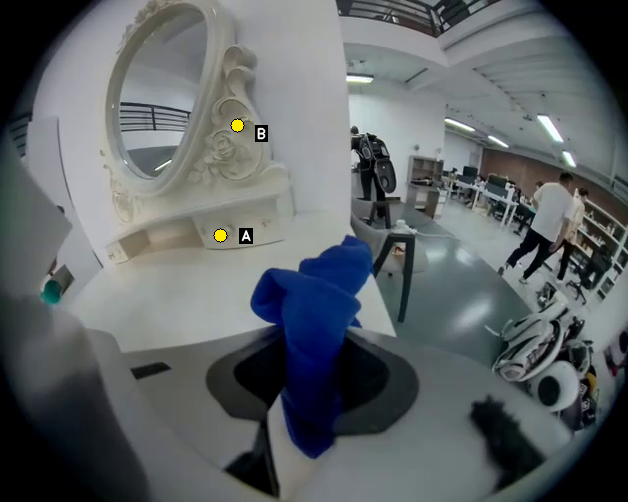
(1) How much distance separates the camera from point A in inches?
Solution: Roughly 8.4 in
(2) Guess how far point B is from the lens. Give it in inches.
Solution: Roughly 8.7 in
